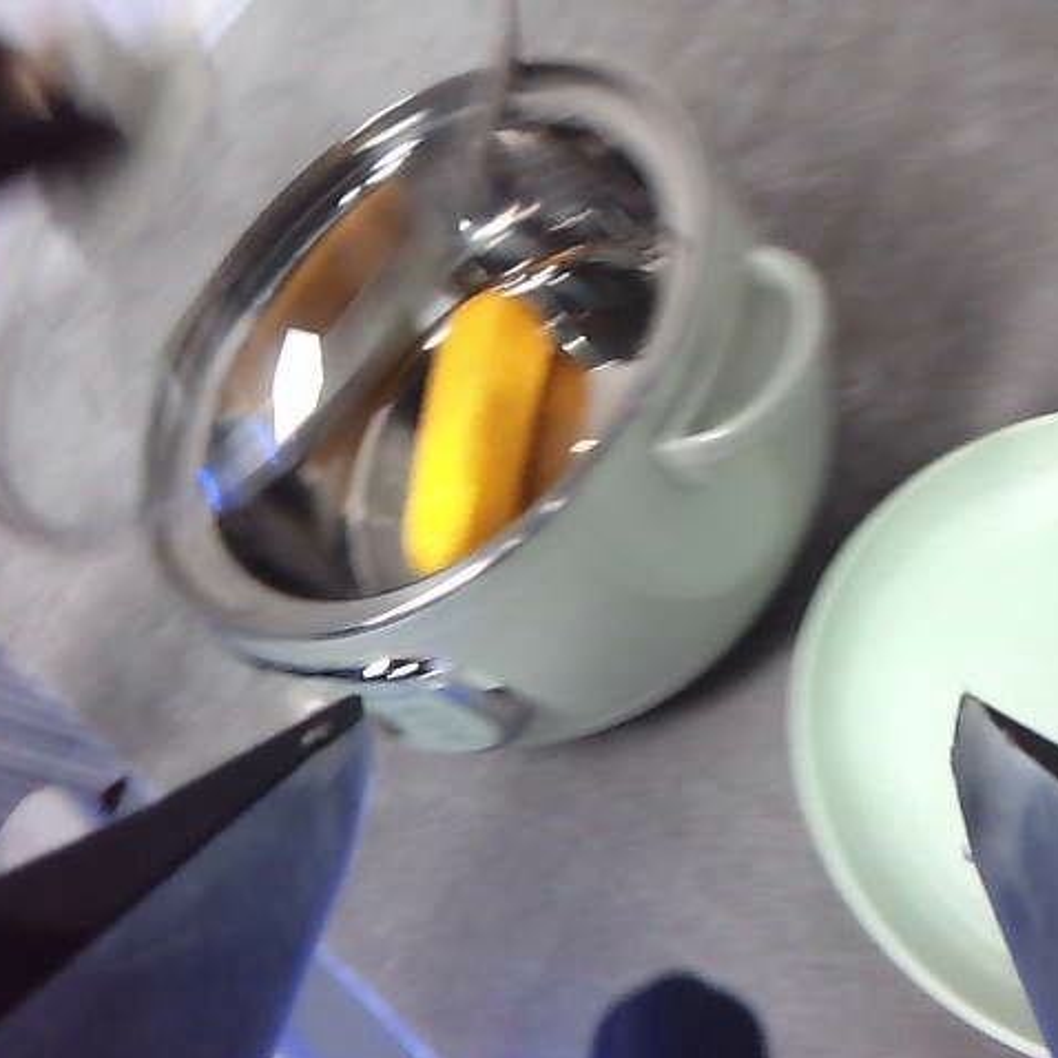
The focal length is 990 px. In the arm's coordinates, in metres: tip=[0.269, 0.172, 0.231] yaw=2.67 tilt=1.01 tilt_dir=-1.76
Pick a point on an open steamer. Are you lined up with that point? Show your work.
Open steamer: at (605, 576)
Spot straight below the gripper: (939, 971)
Error right in the image ~ -0.070 m
Error up in the image ~ 0.102 m
Image right, in the arm's axes = (cos(yaw), sin(yaw)) = (cos(2.67), sin(2.67)) = (-0.891, 0.454)
Image up, in the arm's axes = (-sin(yaw), cos(yaw)) = (-0.454, -0.891)
Move = error right * image right + error up * image up = -0.070 * (-0.891, 0.454) + 0.102 * (-0.454, -0.891) = (0.016, -0.123) m
Goal = tip + move = (0.269, 0.172) + (0.016, -0.123) = (0.285, 0.049) m
Length of the move = sqrt(0.016**2 + (-0.123)**2) = 0.124 m
Lined up (within 0.02 m)? 0.124 >= 0.02, so no
